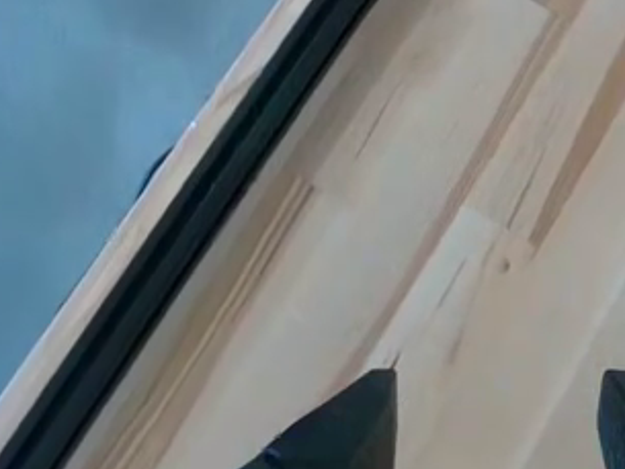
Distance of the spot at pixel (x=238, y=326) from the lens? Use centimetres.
33.0 cm
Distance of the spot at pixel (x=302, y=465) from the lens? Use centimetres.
7.2 cm
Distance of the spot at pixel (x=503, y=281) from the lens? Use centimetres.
31.0 cm
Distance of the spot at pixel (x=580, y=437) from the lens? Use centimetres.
28.3 cm
